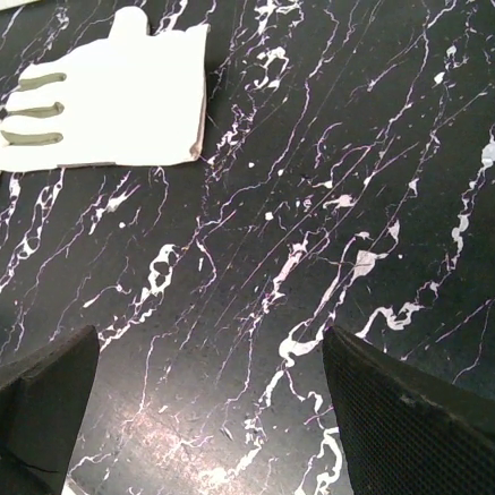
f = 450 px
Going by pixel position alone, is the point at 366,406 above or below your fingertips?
The point at 366,406 appears below the fingertips in the image.
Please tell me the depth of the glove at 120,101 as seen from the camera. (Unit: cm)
The distance from the camera to the glove at 120,101 comes out to 41.9 cm.
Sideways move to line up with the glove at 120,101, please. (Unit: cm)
Seen from the wrist camera, the glove at 120,101 is offset from the fingertips by 9.1 cm left.
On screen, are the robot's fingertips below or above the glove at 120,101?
The robot's fingertips appear below the glove at 120,101 in the photo.
